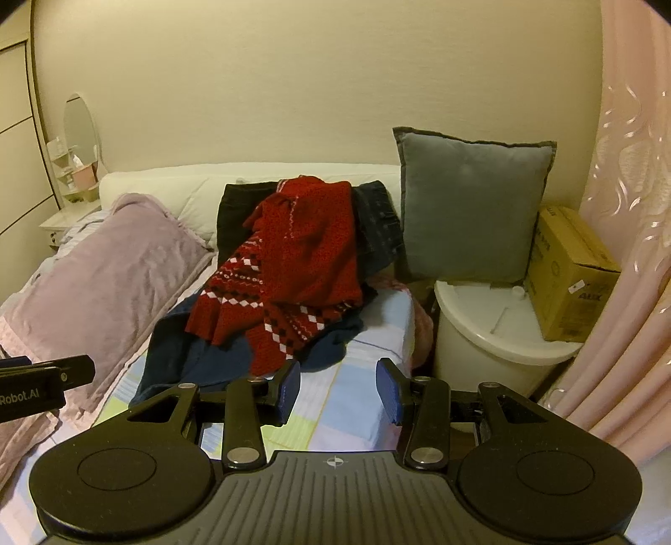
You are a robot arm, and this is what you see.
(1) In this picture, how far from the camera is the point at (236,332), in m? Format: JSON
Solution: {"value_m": 0.628}
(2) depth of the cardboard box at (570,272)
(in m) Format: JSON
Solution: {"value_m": 0.505}
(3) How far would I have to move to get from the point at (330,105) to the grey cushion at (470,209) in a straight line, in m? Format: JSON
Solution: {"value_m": 0.536}
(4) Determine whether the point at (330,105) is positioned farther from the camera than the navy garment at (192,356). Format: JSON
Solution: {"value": true}
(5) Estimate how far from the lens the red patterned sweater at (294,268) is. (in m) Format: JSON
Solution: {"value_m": 0.585}
